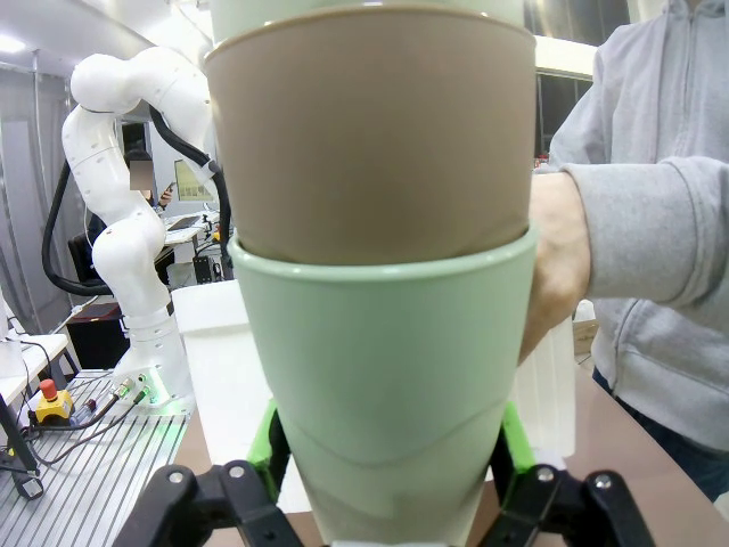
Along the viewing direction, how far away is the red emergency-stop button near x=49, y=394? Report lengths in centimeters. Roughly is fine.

Around 70 centimeters

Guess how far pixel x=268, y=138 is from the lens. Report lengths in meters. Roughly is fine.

Around 0.06 meters

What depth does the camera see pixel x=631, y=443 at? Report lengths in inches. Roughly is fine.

Around 16 inches

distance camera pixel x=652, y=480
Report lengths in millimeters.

Around 344 millimeters

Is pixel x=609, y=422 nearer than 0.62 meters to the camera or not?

Yes

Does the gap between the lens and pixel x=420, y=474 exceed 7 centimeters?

Yes

